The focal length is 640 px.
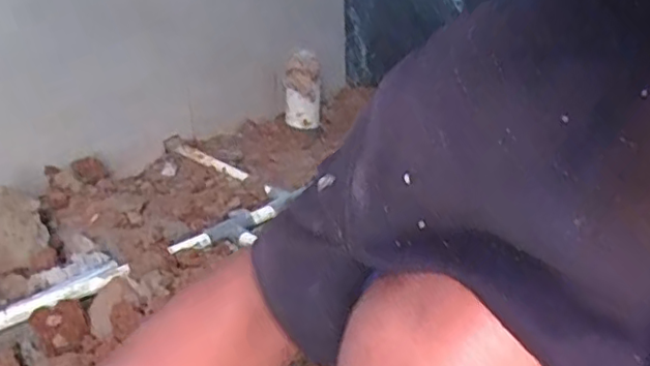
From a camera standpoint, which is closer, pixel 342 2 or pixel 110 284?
pixel 110 284

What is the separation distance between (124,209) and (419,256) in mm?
1087

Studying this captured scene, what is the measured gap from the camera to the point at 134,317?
91.2 centimetres

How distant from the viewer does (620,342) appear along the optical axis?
0.206m

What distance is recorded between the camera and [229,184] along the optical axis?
1.346 metres

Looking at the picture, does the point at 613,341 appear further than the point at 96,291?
No

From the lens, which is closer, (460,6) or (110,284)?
(110,284)

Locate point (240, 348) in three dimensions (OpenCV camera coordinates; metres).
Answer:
(-0.055, 0.109, 0.421)

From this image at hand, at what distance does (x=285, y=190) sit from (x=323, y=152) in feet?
1.080

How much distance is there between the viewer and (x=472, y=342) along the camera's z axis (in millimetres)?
230

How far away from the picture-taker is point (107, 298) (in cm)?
98.5

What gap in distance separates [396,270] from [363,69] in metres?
1.810

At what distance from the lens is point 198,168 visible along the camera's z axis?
145.4cm

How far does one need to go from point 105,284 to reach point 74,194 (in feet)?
0.946

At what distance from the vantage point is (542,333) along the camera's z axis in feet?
0.714

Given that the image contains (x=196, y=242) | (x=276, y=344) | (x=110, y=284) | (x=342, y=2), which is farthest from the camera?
(x=342, y=2)

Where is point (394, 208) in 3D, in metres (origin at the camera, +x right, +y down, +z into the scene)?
(0.029, 0.010, 0.264)

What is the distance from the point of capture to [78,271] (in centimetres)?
105.9

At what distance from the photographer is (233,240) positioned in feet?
3.907

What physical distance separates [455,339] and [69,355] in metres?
0.787

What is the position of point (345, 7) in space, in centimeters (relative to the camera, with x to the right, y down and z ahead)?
(5.9, -51.3, 188.2)

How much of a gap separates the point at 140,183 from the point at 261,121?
42.9cm

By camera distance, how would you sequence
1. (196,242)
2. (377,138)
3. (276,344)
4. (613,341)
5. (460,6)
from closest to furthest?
(613,341) → (377,138) → (276,344) → (196,242) → (460,6)
